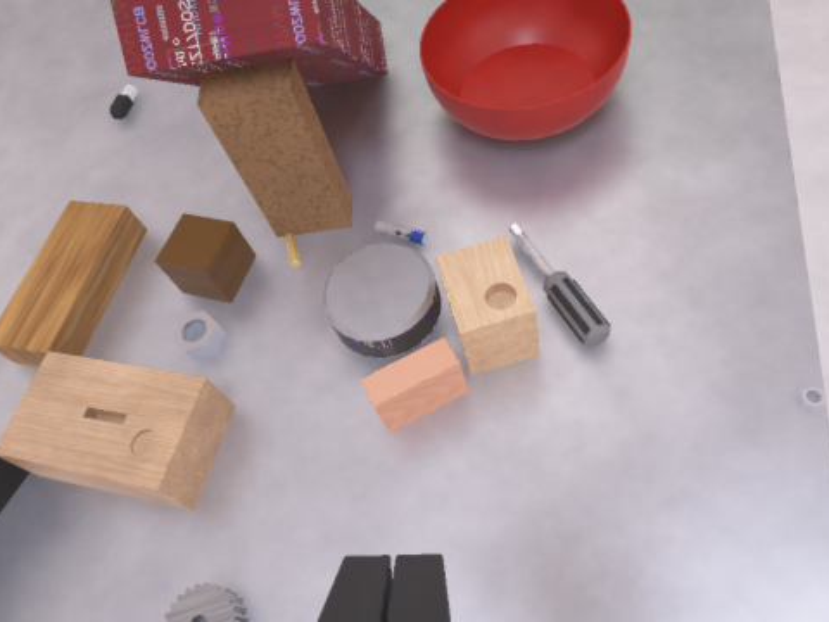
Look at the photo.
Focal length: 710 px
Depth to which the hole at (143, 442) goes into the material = 0.4 centimetres
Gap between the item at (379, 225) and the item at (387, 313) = 2.1 centimetres
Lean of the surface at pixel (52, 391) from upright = 90 degrees
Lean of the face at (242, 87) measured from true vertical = 89 degrees
